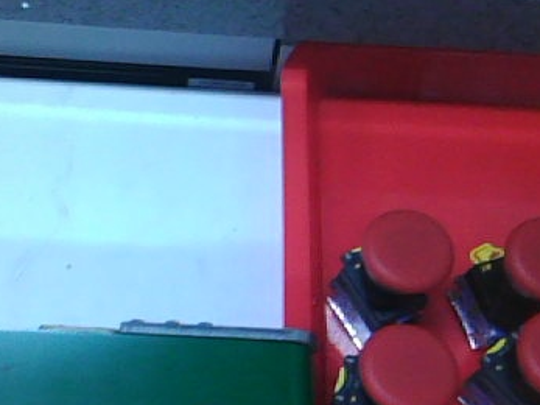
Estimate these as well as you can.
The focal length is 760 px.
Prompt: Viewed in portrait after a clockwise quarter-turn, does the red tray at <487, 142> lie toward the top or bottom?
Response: bottom

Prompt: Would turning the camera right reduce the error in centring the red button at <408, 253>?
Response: yes

